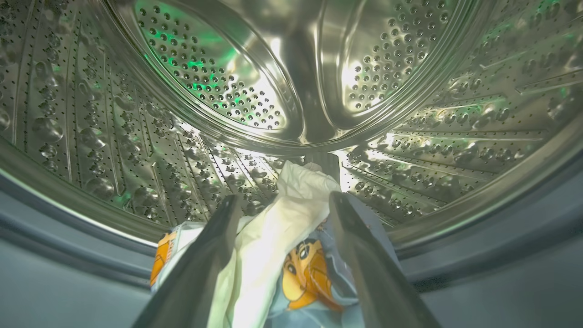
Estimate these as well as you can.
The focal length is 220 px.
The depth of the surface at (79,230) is fifteen centimetres.
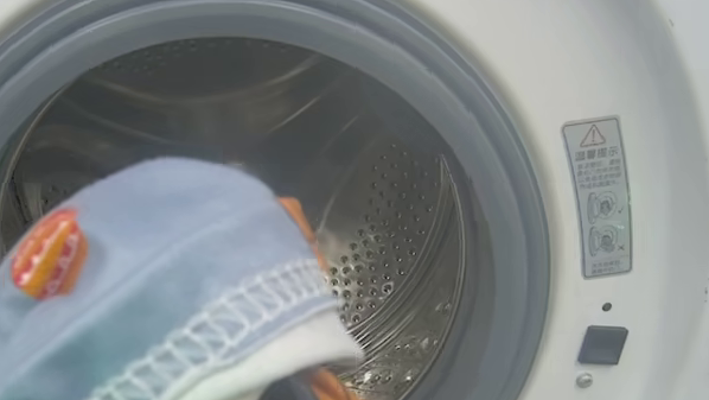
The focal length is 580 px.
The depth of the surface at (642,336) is thirty-two centimetres.
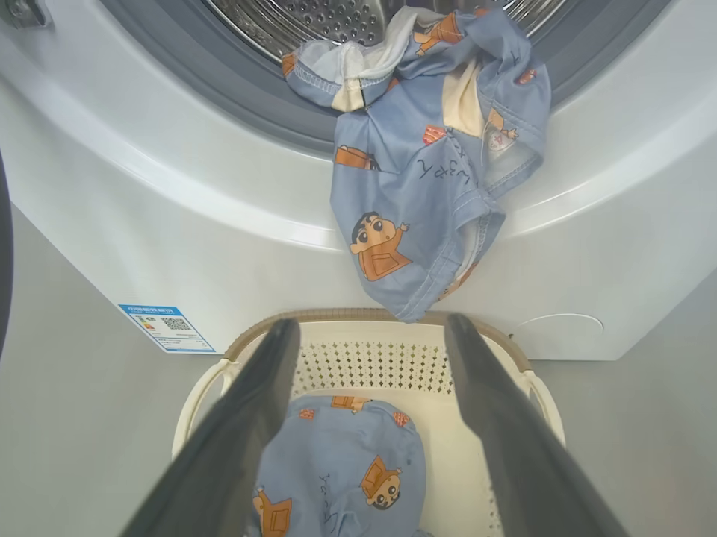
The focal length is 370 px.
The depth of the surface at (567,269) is twenty-nine centimetres.
